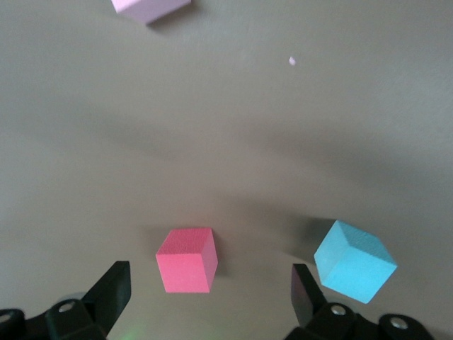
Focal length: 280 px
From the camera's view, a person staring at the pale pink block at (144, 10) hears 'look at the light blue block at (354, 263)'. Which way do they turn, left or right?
Right
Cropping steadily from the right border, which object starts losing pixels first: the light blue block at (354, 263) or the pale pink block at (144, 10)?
The light blue block
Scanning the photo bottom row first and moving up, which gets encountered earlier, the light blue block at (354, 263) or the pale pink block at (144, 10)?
The light blue block
